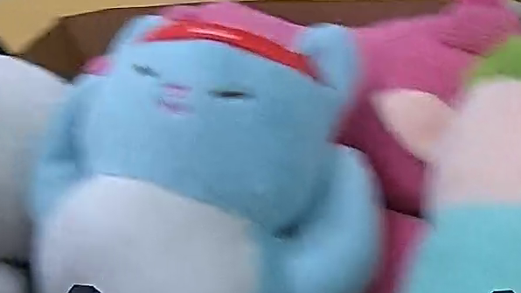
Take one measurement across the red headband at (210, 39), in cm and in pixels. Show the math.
Physical size ≈ 7.9 cm
Endpoints: (156, 27), (312, 62)
Size in pixels = √((312 − 156)² + (62 − 27)²) = 160 px
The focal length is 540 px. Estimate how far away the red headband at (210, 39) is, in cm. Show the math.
Depth = focal length × physical size / size in pixels = 540 × 7.9 / 160 = 26.7 cm
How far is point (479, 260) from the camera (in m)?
0.176
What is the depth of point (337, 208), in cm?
25.4
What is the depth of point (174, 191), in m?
0.222
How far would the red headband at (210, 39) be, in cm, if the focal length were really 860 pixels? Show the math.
Depth = focal length × physical size / size in pixels = 860 × 7.9 / 160 = 42.5 cm
